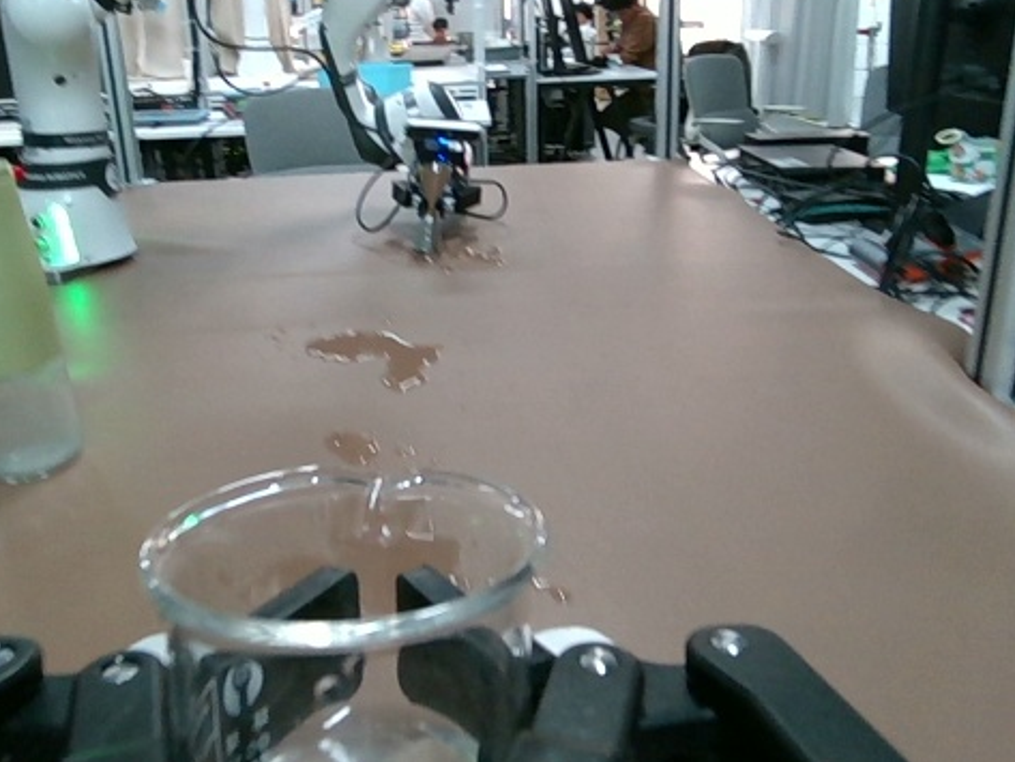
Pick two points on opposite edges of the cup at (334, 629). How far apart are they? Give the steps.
True span ≈ 5.0 cm
Opposite edges: (168, 629), (528, 629)
Span in pixels = 528 - 168 = 360 px
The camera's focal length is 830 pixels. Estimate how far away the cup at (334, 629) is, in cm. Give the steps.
Distance from the camera = focal length · true span / span in pixels = 830 · 5.0 / 360 = 11.5 cm
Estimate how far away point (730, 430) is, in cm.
64.4
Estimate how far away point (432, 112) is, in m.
1.262
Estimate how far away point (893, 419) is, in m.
0.646
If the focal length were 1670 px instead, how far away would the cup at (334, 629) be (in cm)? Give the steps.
Distance from the camera = focal length · true span / span in pixels = 1670 · 5.0 / 360 = 23.2 cm
